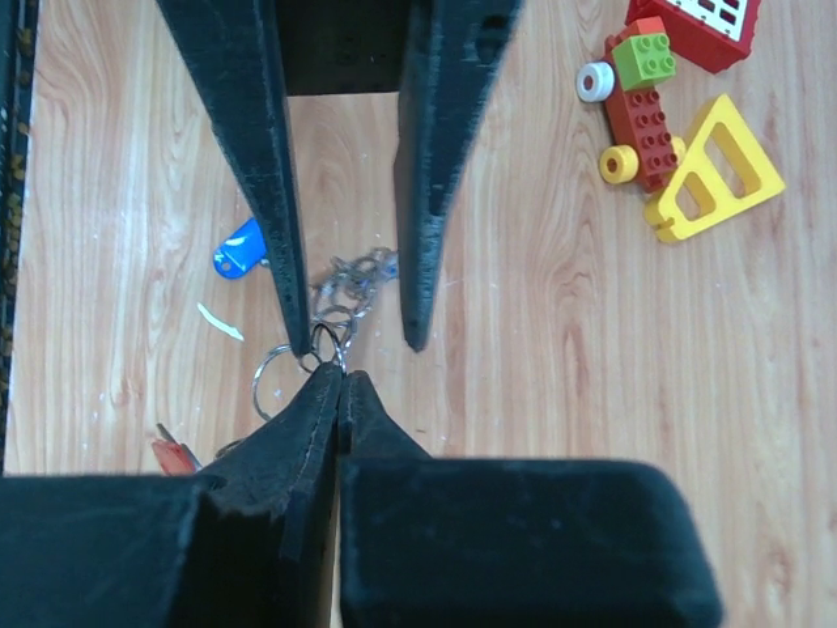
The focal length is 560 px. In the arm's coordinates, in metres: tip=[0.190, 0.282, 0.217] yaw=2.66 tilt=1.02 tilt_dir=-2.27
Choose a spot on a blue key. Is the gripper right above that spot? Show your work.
Blue key: at (241, 251)
Going straight down, the gripper lands at: (247, 375)
Offset right in the image ≈ -0.005 m
Offset up in the image ≈ 0.073 m
Image right, in the arm's axes = (cos(yaw), sin(yaw)) = (cos(2.66), sin(2.66)) = (-0.886, 0.463)
Image up, in the arm's axes = (-sin(yaw), cos(yaw)) = (-0.463, -0.886)
Move = offset right × image right + offset up × image up = -0.005 × (-0.886, 0.463) + 0.073 × (-0.463, -0.886) = (-0.029, -0.067) m
Goal = tip + move = (0.190, 0.282) + (-0.029, -0.067) = (0.161, 0.215) m
Length of the move = √((-0.029)² + (-0.067)²) = 0.073 m
Lined up (within 0.02 m)? 0.073 ≥ 0.02, so no
